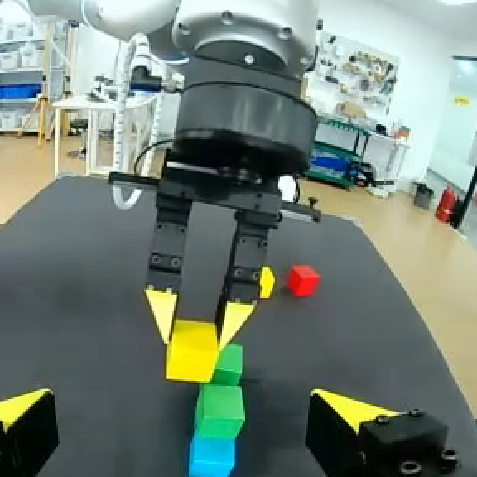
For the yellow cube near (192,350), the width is 3 cm.
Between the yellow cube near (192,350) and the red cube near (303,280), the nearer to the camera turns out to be the yellow cube.
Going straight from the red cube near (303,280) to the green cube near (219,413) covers 28 cm.
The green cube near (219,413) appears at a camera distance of 23 cm.
